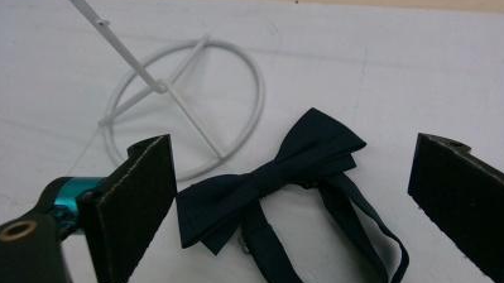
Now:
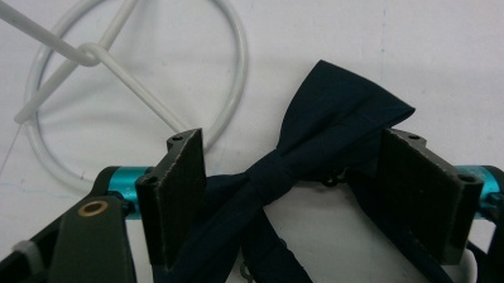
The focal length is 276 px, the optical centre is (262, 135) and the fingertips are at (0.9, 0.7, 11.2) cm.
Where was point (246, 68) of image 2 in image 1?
[262, 108]
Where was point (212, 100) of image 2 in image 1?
[236, 126]
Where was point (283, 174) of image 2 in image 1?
[276, 176]
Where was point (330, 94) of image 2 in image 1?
[314, 128]
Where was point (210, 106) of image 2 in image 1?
[233, 130]
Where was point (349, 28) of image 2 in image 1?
[335, 89]
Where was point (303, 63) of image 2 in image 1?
[301, 108]
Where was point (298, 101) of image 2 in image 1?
[293, 132]
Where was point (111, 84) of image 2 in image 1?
[169, 107]
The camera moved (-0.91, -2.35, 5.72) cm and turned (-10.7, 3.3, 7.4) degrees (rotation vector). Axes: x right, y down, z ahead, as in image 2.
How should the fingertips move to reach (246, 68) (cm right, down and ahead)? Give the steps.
In image 1: (262, 108)
Lens distortion: small, but the parallax is too slight for a reliable depth
Estimated depth ≈ 14.6 cm
Right of the camera = (x - centre x) × depth / focal length = (246 - 262) × 14.6 / 276 = -0.8 cm
Down from the camera = (y - centre y) × depth / focal length = (68 - 135) × 14.6 / 276 = -3.5 cm
From the fingertips = (right, down, depth) - fingertips = (-0.8, -3.5, 14.6) - (0.9, 0.7, 11.2) = (-1.7, -4.2, 3.4) cm
Is that point where the fingertips would close? no
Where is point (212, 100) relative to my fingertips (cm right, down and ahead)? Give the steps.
In image 1: (236, 126)
Lens distortion: small
Corrected for the turn = (236, 126) rotated by (10.7, -3.3, -7.4) degrees = (215, 78)
Parallax in y = 78 - 100 = -22 px
Pixels from centre = 78 - 135 = -57 px
Depth = (focal length × move down - pixels from centre × move ahead) / parallax = (276 × (-2.35) - (-57) × 5.72) / (-22) = (-648.6 - (-326.04)) / (-22) = -322.56 / (-22) = 14.7 cm
Right of the camera = (x - centre x) × depth / focal length = (212 - 262) × 14.7 / 276 = -2.7 cm
Down from the camera = (y - centre y) × depth / focal length = (100 - 135) × 14.7 / 276 = -1.9 cm
From the fingertips = (right, down, depth) - fingertips = (-2.7, -1.9, 14.7) - (0.9, 0.7, 11.2) = (-3.6, -2.6, 3.5) cm
Is that point where the fingertips would close? no
